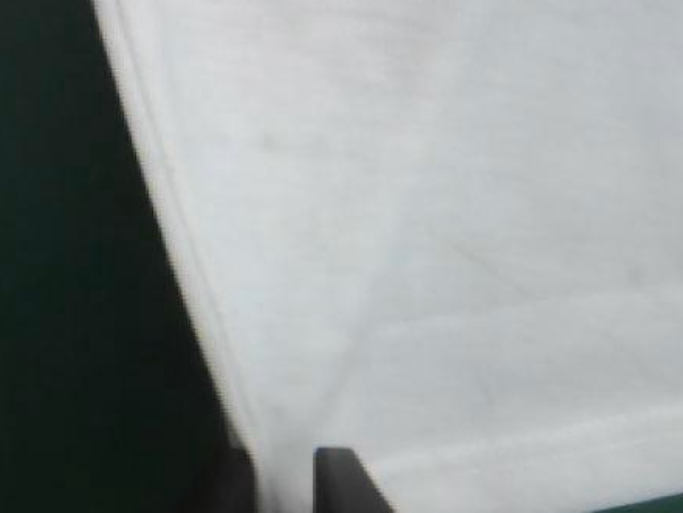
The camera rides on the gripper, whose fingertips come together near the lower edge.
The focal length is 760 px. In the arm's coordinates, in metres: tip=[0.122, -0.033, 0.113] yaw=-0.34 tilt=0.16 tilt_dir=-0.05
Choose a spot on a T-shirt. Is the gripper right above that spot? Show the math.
T-shirt: at (473, 230)
Where the gripper would land: (262, 411)
Error right in the picture ≈ 0.046 m
Error up in the picture ≈ 0.031 m
Picture right, in the arm's axes = (cos(yaw), sin(yaw)) = (cos(-0.34), sin(-0.34)) = (0.943, -0.333)
Picture up, in the arm's axes = (-sin(yaw), cos(yaw)) = (0.333, 0.943)
Move = error right * picture right + error up * picture up = 0.046 * (0.943, -0.333) + 0.031 * (0.333, 0.943) = (0.054, 0.014) m
New position = tip + move = (0.122, -0.033) + (0.054, 0.014) = (0.176, -0.019) m
Length of the move = sqrt(0.054^2 + 0.014^2) = 0.056 m
Lined up (within 0.02 m)? 0.056 >= 0.02, so no
